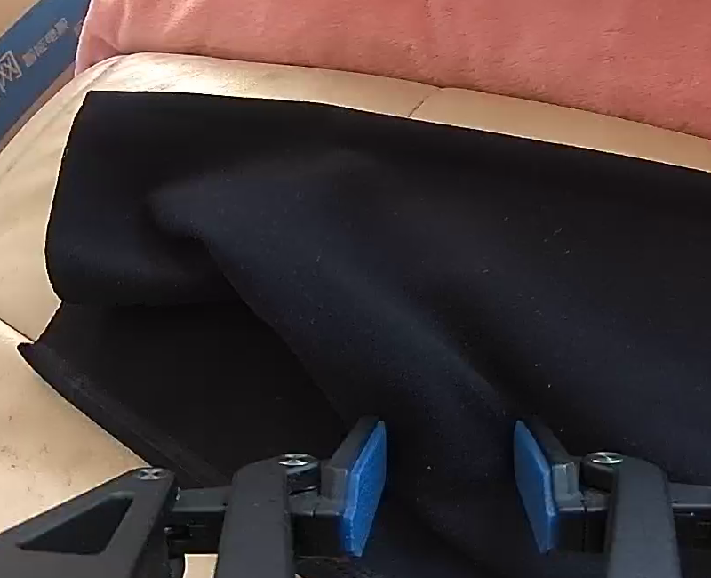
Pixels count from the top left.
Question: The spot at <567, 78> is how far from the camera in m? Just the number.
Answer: 0.237

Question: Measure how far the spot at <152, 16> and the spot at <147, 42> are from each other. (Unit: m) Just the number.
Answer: 0.015

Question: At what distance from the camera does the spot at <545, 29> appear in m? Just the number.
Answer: 0.240

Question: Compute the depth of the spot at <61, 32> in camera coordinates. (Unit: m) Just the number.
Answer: 0.917

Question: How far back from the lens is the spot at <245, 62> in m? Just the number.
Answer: 0.306

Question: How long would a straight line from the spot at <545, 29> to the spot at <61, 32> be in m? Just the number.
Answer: 0.916

